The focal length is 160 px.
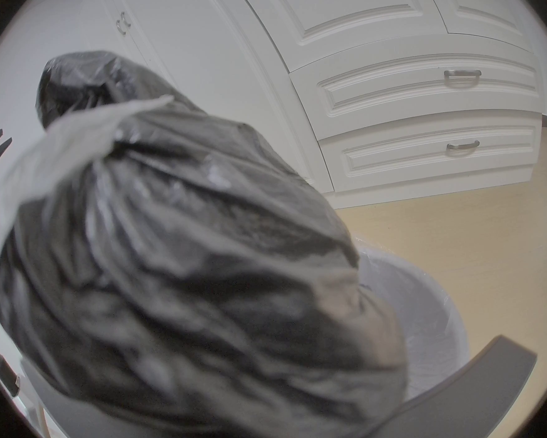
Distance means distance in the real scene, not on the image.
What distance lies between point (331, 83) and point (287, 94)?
4.46 inches

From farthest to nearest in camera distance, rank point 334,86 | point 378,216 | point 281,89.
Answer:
1. point 378,216
2. point 281,89
3. point 334,86

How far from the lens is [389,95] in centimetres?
24.6

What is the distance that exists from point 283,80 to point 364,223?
45.7 centimetres

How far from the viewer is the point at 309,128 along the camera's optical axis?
0.382m

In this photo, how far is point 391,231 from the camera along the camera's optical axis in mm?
386

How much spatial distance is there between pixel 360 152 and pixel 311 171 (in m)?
0.153

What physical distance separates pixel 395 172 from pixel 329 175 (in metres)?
0.194

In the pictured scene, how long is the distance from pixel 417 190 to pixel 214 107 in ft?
2.225

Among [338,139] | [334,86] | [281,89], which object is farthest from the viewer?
[338,139]

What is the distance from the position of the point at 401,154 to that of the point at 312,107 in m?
0.263

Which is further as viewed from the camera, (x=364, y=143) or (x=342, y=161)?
(x=342, y=161)

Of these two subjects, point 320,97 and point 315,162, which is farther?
point 315,162

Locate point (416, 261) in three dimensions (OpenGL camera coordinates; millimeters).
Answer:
(338, -102, -296)

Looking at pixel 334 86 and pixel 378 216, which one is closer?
pixel 334 86

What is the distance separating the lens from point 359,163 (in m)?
0.403

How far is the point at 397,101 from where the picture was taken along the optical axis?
24.6 centimetres

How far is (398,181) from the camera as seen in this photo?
39.5cm

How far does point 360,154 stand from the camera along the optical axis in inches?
15.13

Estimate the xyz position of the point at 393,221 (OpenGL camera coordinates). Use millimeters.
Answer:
(352, -8, -404)

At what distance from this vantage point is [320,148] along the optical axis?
41.2cm

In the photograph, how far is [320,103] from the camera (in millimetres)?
320

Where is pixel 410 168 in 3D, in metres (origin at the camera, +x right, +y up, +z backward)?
(0.377, 0.136, -0.347)
